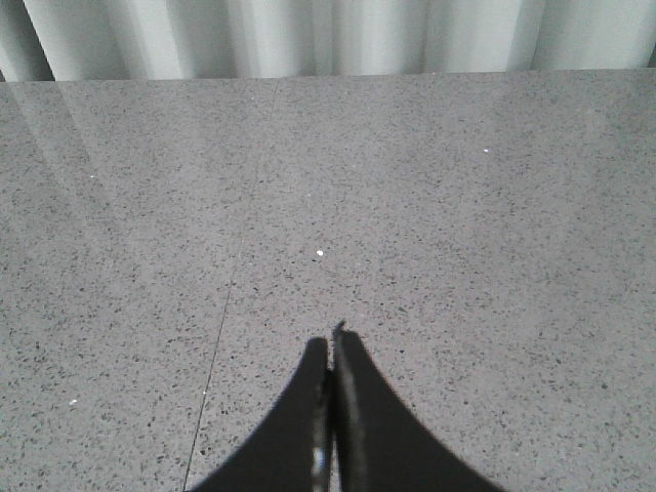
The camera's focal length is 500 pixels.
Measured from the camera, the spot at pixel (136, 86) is 61.0 cm away.
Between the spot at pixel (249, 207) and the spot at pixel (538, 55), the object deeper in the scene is the spot at pixel (538, 55).
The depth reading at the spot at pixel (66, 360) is 32.5 cm.
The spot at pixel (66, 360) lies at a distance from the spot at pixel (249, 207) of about 18.0 cm.
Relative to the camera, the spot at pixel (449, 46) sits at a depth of 61.4 cm.
